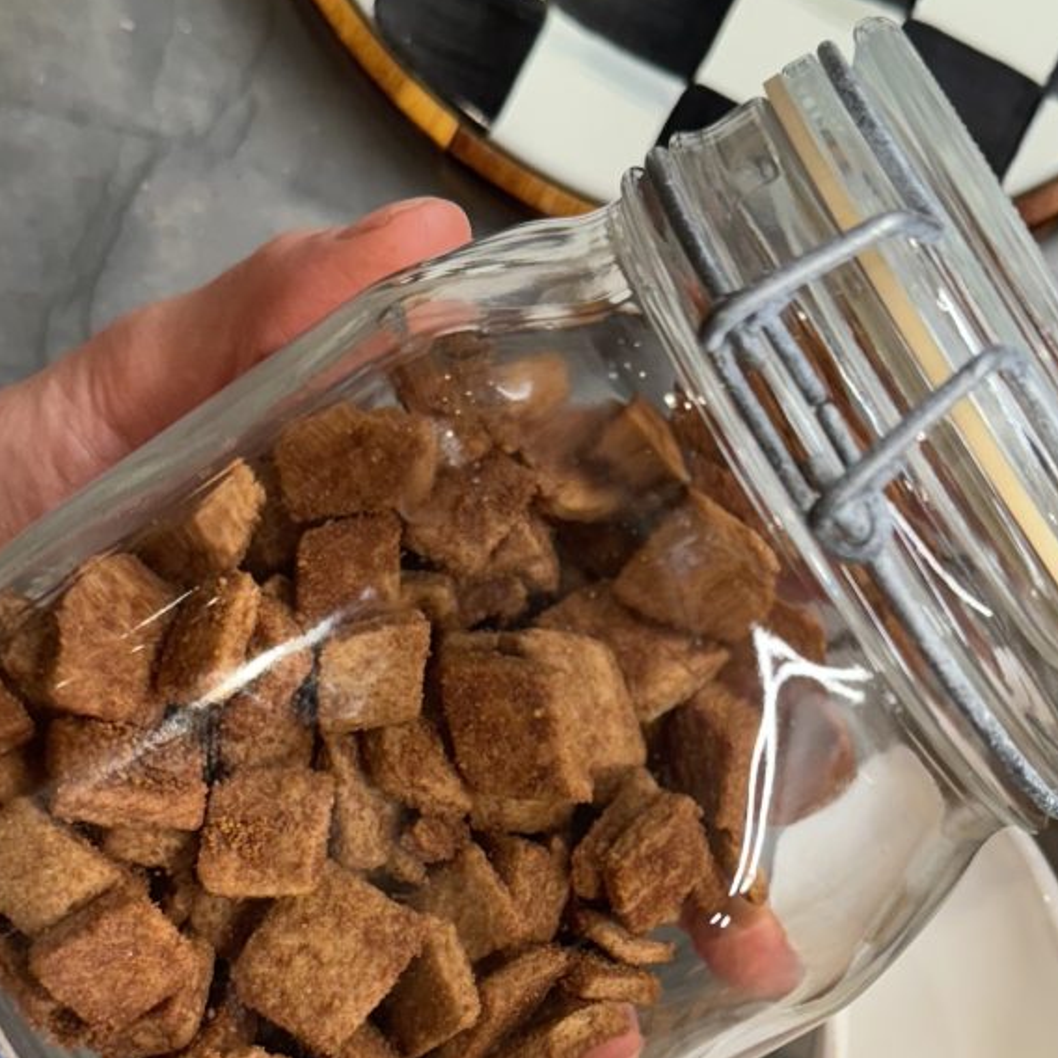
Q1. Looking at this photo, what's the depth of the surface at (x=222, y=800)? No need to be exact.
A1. about 32 cm

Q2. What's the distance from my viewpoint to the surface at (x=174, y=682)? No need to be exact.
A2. about 32 cm

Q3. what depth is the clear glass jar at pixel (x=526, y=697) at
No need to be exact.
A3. about 31 cm

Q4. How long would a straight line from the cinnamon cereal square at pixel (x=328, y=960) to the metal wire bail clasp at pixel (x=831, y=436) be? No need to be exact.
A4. about 9 cm

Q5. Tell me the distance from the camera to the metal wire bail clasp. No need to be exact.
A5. about 31 cm

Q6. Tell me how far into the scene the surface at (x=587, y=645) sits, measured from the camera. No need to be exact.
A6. about 31 cm

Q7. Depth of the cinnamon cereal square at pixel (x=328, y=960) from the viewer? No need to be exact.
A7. about 32 cm

